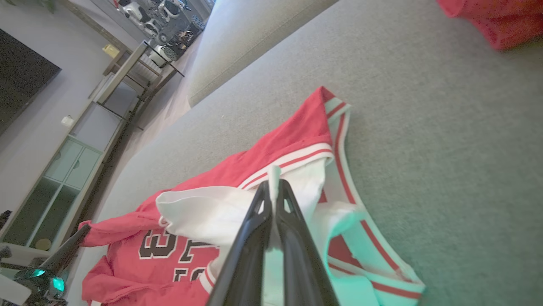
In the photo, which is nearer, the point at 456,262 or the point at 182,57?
the point at 456,262

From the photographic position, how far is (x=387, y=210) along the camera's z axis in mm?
135

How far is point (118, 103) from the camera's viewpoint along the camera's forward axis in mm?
2315

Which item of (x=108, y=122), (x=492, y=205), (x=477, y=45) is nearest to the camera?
(x=492, y=205)

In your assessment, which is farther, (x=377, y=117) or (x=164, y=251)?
(x=164, y=251)

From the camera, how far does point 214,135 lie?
0.306 meters

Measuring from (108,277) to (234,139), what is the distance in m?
0.252

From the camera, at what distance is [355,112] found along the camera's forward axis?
0.177 meters

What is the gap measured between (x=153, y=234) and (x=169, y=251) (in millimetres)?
47

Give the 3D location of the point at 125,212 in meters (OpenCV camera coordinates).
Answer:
(-0.278, 0.081, 0.391)

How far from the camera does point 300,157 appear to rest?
146 mm

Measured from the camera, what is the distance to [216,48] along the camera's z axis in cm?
62.3

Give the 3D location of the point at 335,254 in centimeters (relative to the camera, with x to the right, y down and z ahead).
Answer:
(4.2, 5.6, 13.9)

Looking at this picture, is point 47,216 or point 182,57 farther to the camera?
point 182,57

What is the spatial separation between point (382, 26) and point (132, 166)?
0.579 metres

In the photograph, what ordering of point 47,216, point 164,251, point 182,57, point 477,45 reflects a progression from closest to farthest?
point 477,45 → point 164,251 → point 47,216 → point 182,57

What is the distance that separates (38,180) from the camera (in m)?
1.732

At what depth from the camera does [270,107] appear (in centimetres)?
25.4

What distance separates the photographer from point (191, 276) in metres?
0.211

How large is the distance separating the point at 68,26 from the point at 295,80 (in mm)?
3645

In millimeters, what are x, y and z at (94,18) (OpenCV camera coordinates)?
(-2359, -2002, 2633)

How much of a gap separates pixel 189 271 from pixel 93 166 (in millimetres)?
2544

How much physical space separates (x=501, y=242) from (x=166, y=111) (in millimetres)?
2313
